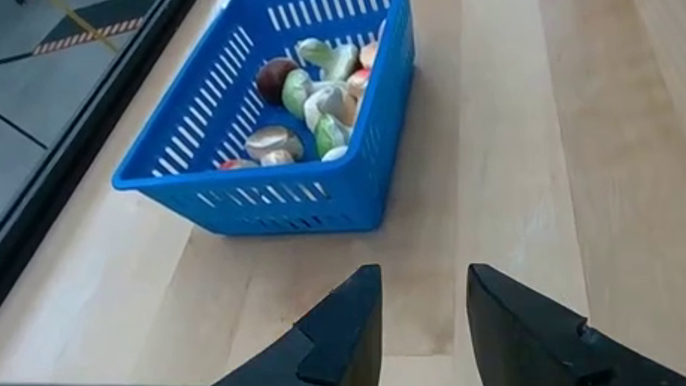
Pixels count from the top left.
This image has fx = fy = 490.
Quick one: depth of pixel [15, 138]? about 249.1 centimeters
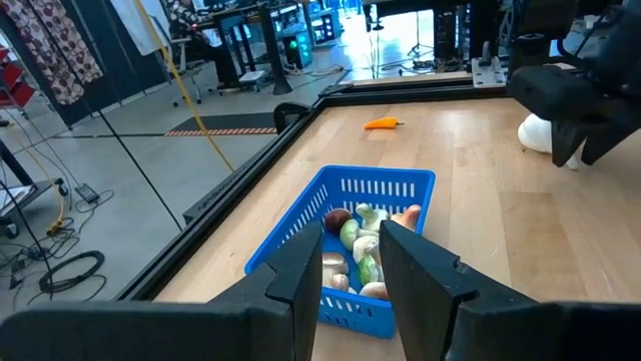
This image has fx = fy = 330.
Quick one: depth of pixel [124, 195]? about 239.4 centimeters
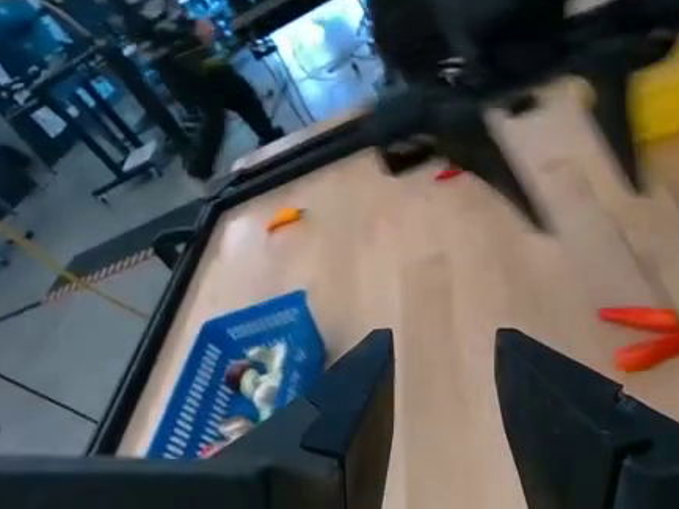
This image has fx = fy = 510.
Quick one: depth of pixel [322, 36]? about 423.1 centimeters
